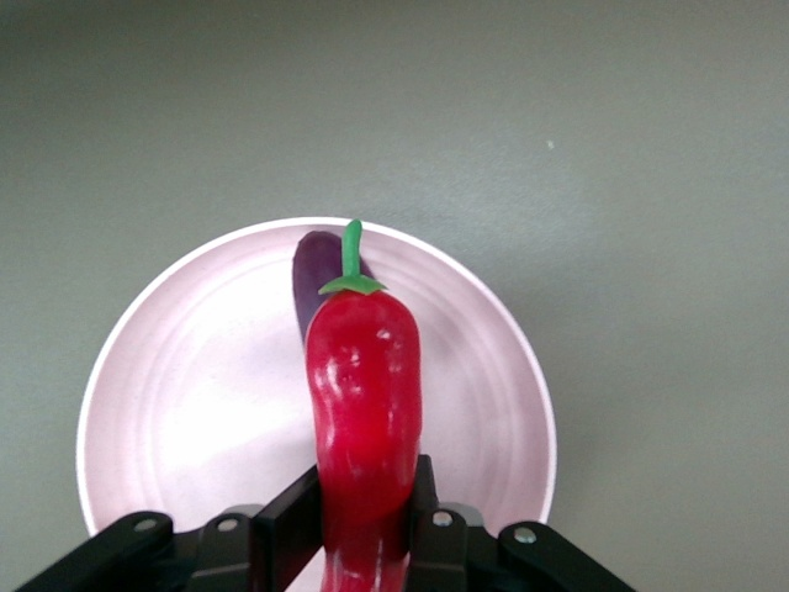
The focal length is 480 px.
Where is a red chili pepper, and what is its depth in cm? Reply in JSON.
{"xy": [363, 336], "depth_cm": 12.6}
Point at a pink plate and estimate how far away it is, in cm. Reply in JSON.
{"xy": [195, 418], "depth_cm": 21.2}
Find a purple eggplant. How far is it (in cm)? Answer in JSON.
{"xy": [318, 252], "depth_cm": 18.4}
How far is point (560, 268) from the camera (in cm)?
22.3
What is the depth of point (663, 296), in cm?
22.4
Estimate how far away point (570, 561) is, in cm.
10.0
